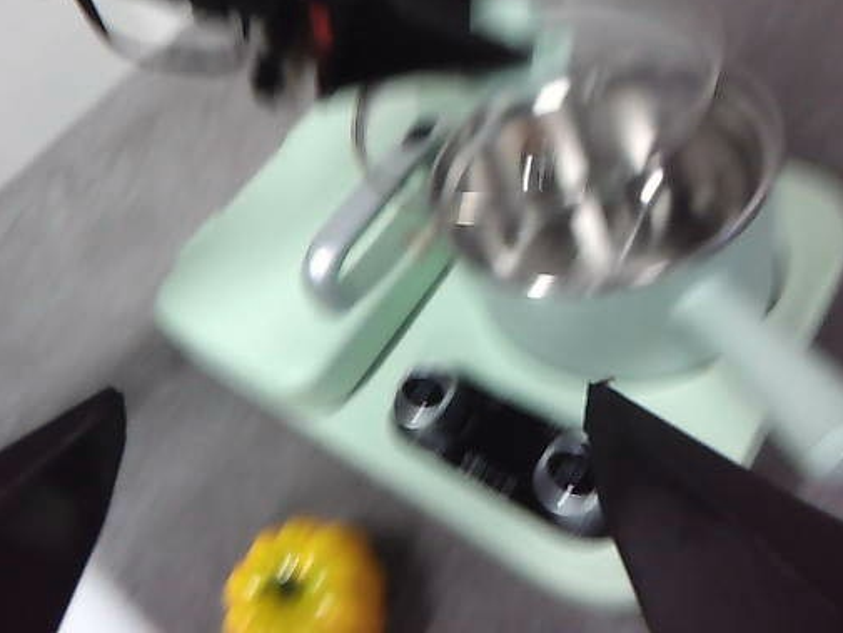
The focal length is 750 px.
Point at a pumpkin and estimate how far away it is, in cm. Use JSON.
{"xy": [302, 580], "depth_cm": 37.6}
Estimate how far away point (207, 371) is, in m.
0.557
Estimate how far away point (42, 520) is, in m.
0.096
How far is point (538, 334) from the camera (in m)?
0.355
